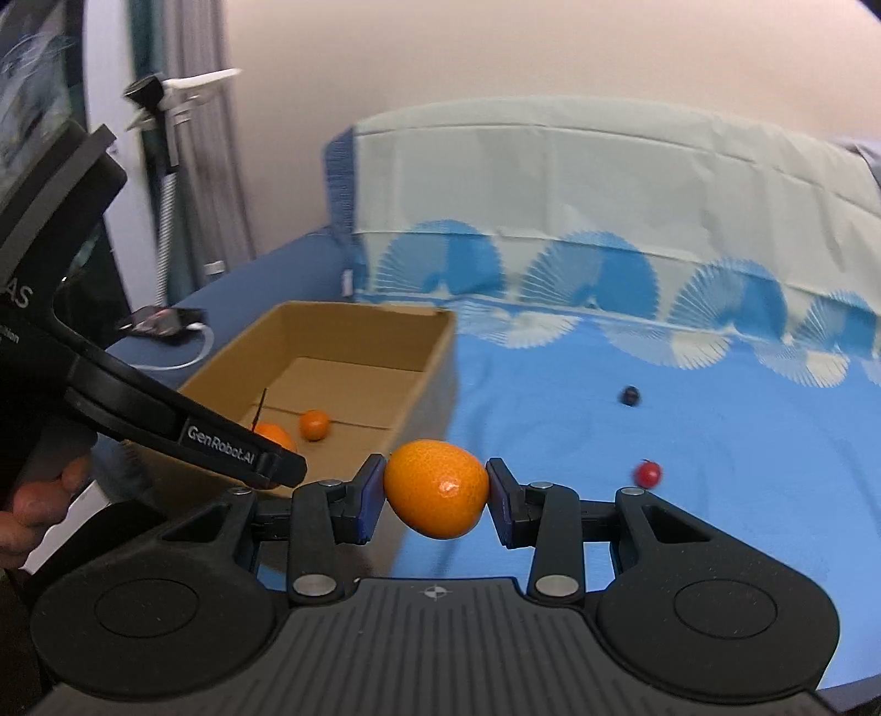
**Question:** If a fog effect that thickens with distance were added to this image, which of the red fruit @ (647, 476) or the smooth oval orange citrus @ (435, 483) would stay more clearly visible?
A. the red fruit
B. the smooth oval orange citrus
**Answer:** B

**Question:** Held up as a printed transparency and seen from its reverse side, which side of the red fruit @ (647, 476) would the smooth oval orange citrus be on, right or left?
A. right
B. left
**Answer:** A

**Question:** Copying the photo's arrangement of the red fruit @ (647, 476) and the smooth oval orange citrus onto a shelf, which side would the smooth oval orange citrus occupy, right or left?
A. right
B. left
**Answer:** B

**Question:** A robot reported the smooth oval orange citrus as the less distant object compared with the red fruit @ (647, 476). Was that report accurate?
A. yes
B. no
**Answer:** A

